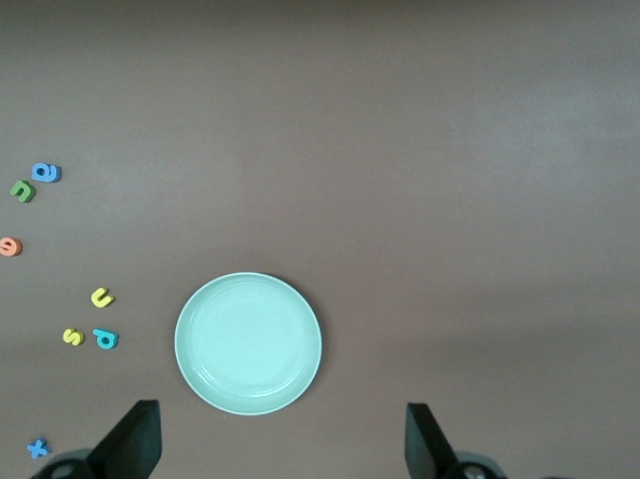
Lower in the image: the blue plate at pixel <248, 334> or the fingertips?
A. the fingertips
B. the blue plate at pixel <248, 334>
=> A. the fingertips
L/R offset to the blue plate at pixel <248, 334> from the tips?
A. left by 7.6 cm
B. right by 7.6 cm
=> A. left by 7.6 cm
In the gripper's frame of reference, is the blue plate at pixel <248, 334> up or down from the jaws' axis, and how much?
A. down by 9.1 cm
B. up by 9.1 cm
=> A. down by 9.1 cm
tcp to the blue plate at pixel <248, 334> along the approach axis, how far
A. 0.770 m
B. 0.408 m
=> B. 0.408 m
